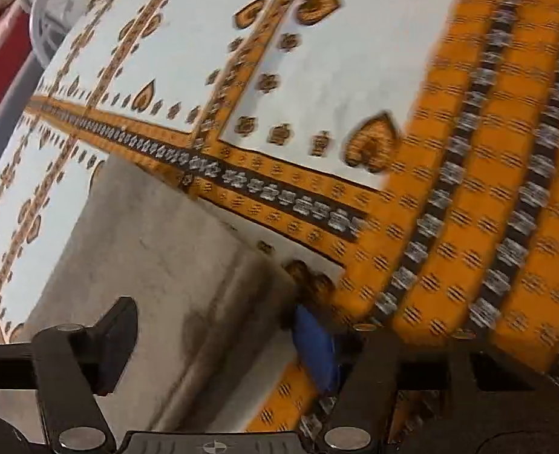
Q1. checking depth order, the point at (x=310, y=20) or the point at (x=277, y=392) nearer the camera? Reply in plain English.
A1. It's the point at (x=277, y=392).

Q2. The point at (x=346, y=53) is how far from the point at (x=310, y=20)? Reply in plain English.
A2. About 3.9 cm.

Q3. what depth is the point at (x=379, y=210) at
Reply in plain English.
A3. Estimated at 14.4 cm.

Q4. What's the depth to the point at (x=549, y=275)? Reply in plain English.
A4. It's about 10.1 cm away.

Q5. How much distance separates the camera from the point at (x=235, y=183)? Reply in plain English.
A5. About 19.6 cm.

Q6. Estimate how far from the lens the point at (x=346, y=53) is. Reply in plain English.
A6. Around 18.2 cm.

Q7. what depth is the point at (x=301, y=186) at
Reply in plain English.
A7. 17.1 cm from the camera.

